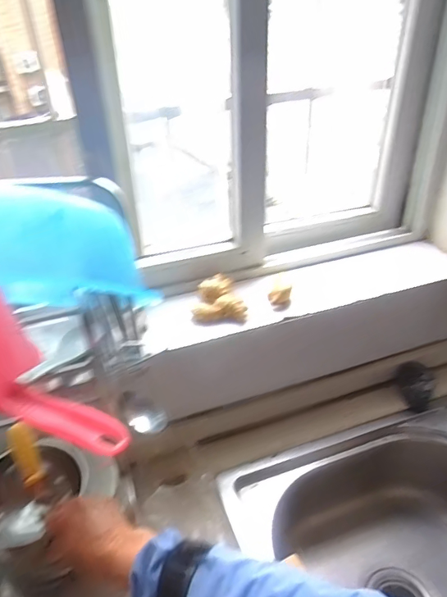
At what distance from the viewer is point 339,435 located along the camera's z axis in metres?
0.83

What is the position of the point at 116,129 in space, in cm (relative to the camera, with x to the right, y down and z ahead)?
(-16.0, -25.3, 68.3)

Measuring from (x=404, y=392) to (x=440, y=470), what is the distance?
0.15m

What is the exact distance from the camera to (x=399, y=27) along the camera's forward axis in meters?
0.81

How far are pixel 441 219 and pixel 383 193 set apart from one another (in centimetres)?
12.4

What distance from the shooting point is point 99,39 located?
61.9 centimetres

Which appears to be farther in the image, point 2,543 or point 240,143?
point 240,143

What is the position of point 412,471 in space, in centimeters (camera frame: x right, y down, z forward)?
(35.1, 32.1, 85.3)

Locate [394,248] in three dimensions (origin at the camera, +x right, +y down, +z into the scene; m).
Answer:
(0.377, -0.110, 1.015)

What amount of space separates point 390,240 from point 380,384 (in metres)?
0.32

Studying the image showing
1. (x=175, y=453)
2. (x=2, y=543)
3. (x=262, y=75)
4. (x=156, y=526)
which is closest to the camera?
(x=2, y=543)

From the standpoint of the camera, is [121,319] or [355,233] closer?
[121,319]

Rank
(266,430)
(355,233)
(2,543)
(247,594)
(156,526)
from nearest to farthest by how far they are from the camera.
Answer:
(247,594)
(2,543)
(156,526)
(266,430)
(355,233)

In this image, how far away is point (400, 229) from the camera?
983 millimetres

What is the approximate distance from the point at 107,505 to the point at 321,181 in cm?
84.1

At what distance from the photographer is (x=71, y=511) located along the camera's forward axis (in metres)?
0.47

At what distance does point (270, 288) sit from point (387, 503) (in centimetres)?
48.7

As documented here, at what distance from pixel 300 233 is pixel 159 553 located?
73.9 centimetres

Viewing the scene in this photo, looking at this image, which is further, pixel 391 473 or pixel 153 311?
pixel 391 473

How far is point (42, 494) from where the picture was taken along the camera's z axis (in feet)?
1.82

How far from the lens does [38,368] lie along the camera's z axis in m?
0.42

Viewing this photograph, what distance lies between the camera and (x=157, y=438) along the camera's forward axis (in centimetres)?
75.5

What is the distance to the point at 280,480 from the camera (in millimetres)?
755
